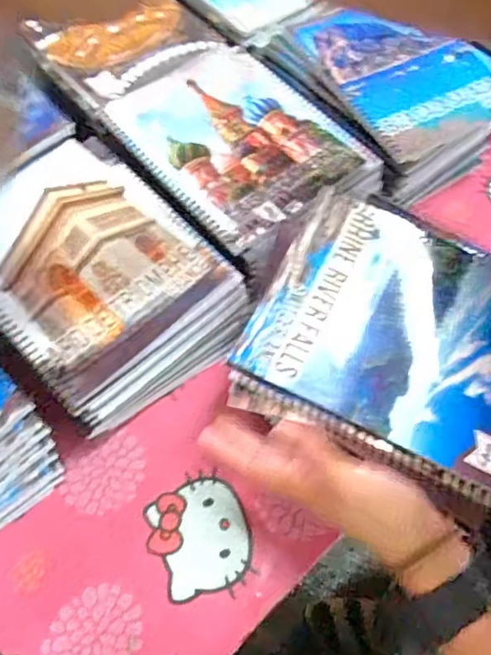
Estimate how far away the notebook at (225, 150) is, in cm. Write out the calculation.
Edges: (102, 111), (380, 186)
Real size ≈ 25.5 cm
Apparent size = sqrt((380 - 102)^2 + (186 - 111)^2) = 288 px
Focal length ≈ 550 px
Distance = focal length * real size / apparent size = 550 * 25.5 / 288 = 48.7 cm
